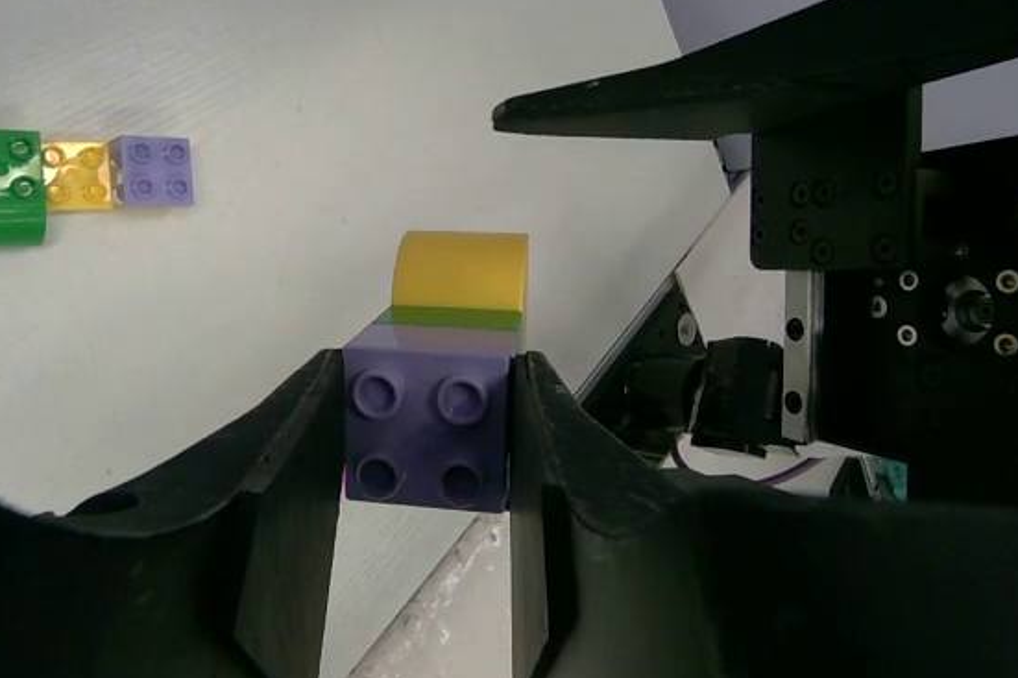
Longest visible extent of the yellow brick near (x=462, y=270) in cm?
3
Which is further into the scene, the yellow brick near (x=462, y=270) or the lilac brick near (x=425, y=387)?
yellow brick
